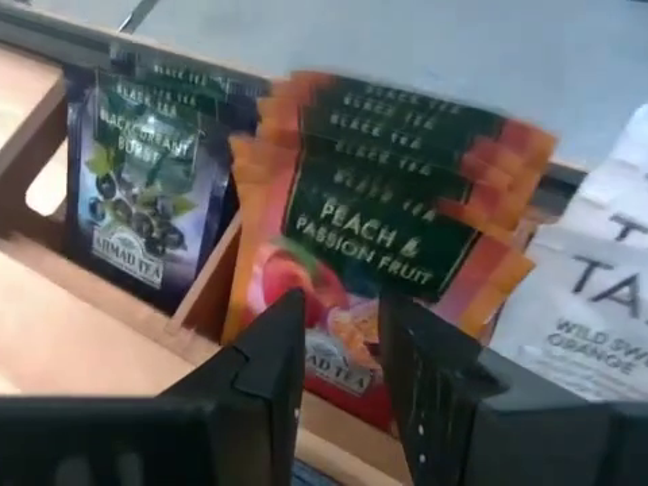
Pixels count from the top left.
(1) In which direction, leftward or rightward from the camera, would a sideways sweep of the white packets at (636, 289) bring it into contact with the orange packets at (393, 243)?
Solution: leftward
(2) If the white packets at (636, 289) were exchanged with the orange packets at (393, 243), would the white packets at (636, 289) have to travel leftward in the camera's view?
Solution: yes
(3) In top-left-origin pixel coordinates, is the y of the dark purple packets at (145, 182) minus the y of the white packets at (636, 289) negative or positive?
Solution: negative
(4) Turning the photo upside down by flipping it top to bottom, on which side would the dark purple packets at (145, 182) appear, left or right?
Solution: left
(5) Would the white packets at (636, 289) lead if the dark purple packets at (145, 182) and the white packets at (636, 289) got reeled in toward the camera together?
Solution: yes
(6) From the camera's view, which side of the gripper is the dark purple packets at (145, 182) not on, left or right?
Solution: right
